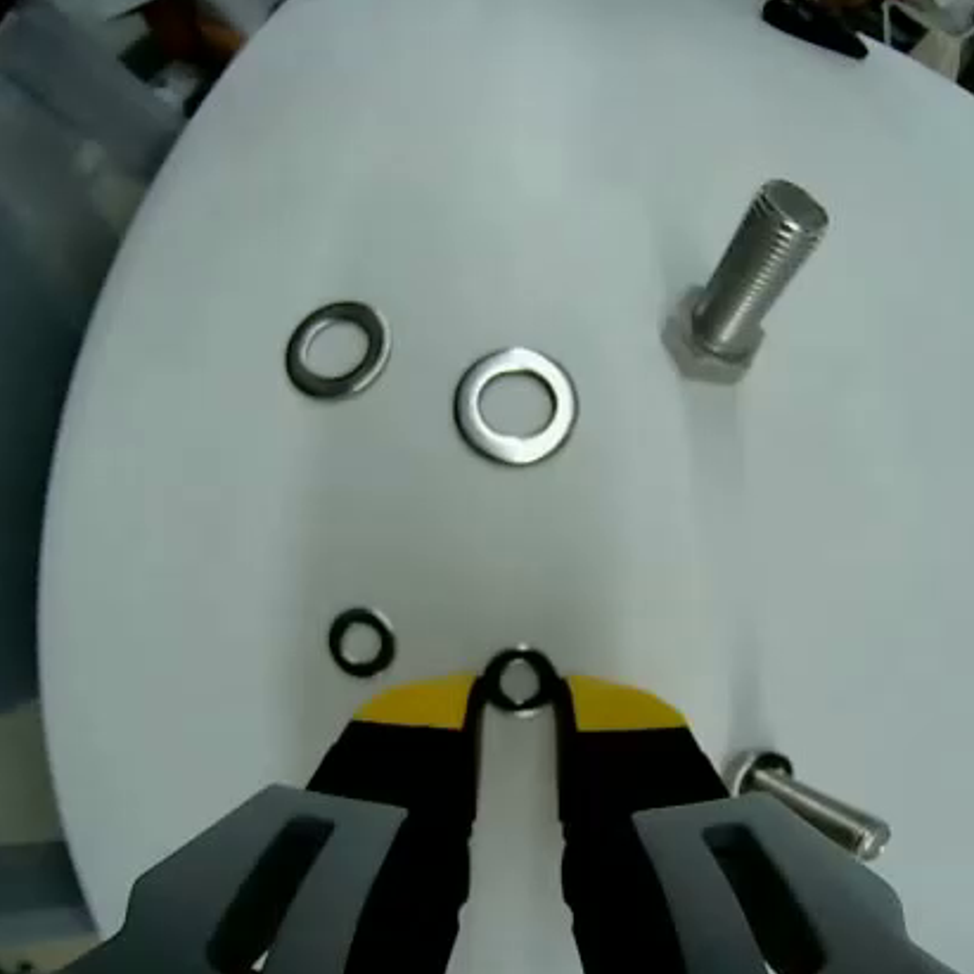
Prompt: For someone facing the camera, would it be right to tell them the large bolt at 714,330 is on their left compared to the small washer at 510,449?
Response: yes

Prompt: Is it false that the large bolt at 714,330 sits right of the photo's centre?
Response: no

